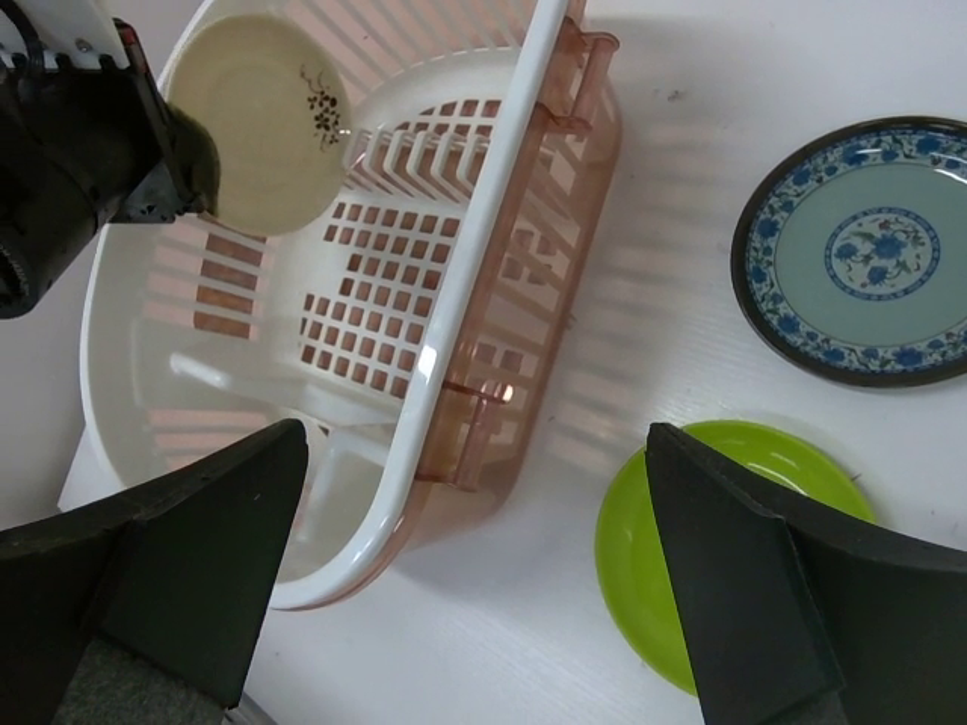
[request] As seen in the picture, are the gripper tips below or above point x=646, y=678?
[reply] Above.
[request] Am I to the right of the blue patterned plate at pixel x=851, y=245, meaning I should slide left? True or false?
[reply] False.
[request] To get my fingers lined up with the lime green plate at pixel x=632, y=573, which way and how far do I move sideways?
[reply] 8.6 cm right.
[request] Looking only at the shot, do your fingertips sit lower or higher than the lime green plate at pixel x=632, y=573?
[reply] Higher.
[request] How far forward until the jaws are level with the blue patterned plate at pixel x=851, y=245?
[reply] 18.4 cm.
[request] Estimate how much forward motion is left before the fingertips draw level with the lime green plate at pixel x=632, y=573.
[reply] 4.8 cm.
